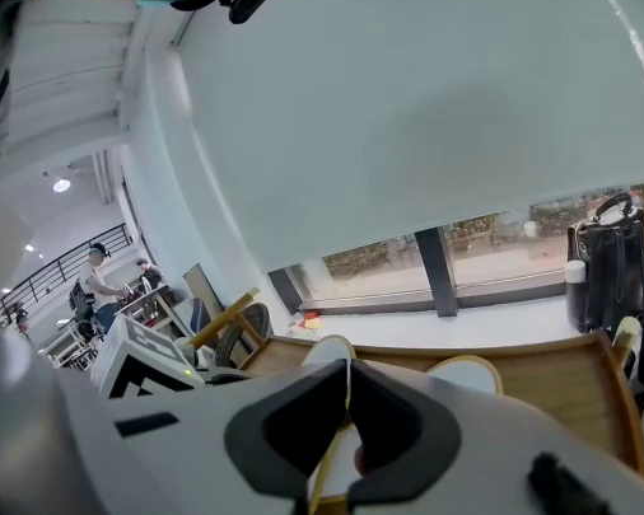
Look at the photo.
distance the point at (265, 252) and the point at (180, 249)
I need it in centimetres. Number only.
90.1
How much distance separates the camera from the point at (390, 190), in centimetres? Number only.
52.0
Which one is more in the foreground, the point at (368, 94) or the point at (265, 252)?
point at (368, 94)
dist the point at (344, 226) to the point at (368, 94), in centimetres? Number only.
42.0
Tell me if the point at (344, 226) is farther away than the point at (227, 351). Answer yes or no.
no
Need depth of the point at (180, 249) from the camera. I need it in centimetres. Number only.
137.8
